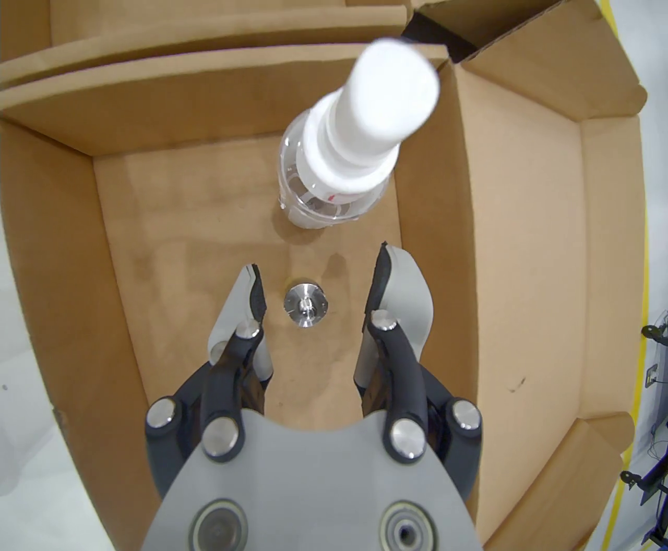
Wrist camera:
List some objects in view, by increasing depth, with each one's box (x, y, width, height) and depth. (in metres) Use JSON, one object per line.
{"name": "small round metal part", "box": [190, 500, 58, 51], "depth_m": 0.044}
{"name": "small round metal part", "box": [201, 416, 38, 41], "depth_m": 0.056}
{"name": "small round metal part", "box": [390, 418, 36, 41], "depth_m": 0.056}
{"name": "clear plastic spray bottle", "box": [278, 39, 161, 190], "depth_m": 0.058}
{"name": "small round metal part", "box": [452, 400, 30, 30], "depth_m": 0.067}
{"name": "small round metal part", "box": [146, 398, 30, 31], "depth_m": 0.068}
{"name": "small round metal part", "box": [235, 318, 25, 22], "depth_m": 0.089}
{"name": "small round metal part", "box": [371, 309, 26, 22], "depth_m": 0.089}
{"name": "brown cardboard box", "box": [0, 0, 645, 551], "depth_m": 0.161}

